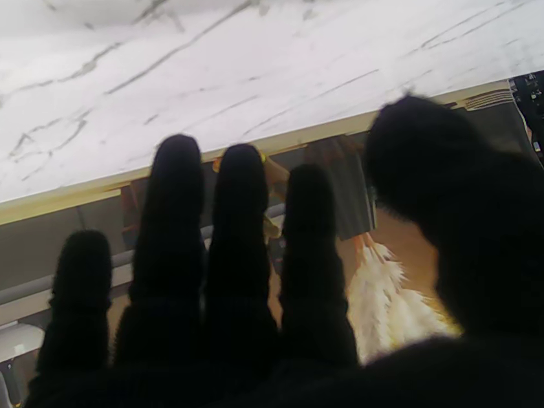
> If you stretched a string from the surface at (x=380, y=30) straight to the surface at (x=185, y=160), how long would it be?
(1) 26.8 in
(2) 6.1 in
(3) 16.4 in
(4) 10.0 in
2
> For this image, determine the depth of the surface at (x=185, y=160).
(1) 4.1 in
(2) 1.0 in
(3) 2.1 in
1
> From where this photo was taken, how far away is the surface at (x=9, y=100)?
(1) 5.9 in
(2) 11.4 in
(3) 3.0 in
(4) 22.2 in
1
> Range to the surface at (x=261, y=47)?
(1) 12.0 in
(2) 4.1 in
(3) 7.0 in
3
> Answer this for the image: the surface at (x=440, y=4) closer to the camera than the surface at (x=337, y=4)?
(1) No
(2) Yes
1
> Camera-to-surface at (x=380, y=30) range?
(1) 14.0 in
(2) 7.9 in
2
